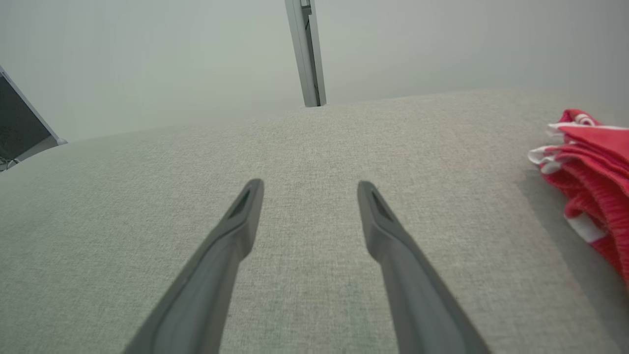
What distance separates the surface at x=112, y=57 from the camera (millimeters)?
Approximately 661mm
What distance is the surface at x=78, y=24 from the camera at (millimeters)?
Approximately 610mm
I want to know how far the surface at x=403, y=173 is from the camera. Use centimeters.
Approximately 22cm
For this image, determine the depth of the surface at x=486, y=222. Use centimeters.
Approximately 17cm
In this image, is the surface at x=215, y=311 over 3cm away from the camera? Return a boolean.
True
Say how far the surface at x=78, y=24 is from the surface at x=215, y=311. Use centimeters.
Approximately 93cm
